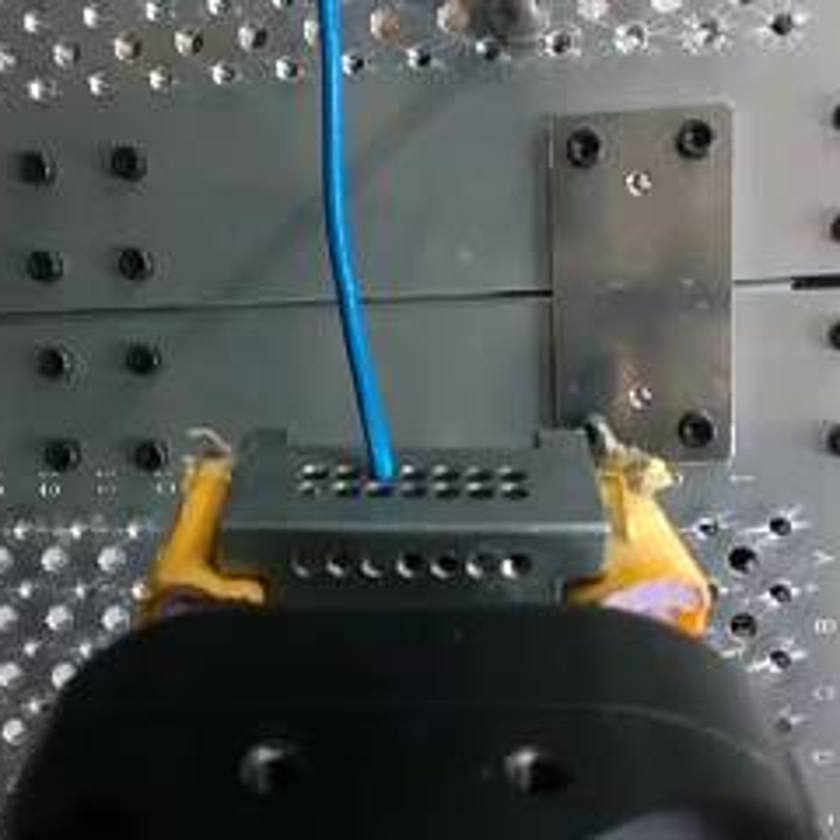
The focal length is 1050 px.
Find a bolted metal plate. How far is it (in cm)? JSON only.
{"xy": [642, 278], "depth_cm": 30.9}
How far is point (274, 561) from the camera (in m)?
0.115
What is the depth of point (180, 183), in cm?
33.0
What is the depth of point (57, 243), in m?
0.339
